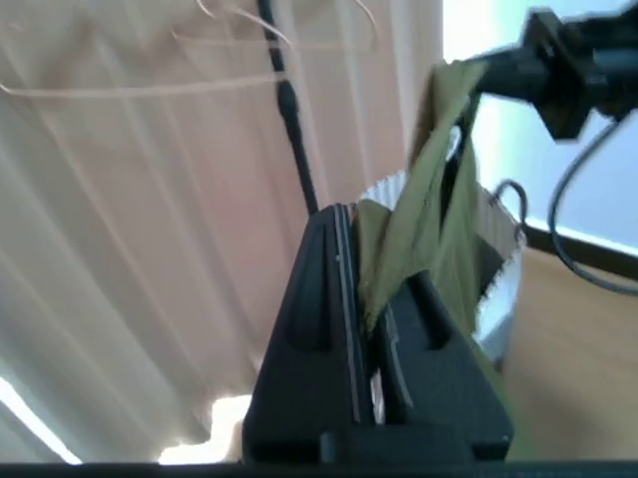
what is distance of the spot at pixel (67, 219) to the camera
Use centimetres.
65.6 cm.
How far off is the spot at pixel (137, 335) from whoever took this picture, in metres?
0.809 m.
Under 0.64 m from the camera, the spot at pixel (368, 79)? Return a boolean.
False
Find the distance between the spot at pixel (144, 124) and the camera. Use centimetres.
69.3 cm.
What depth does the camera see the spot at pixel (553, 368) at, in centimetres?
105.4 cm.
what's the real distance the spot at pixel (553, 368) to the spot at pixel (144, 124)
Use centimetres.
106.0 cm.
